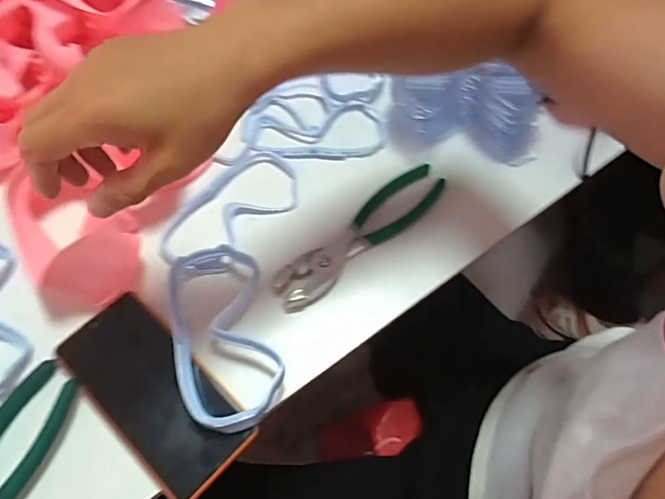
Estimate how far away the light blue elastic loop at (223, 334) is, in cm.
39.6
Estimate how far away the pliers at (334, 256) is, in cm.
46.0
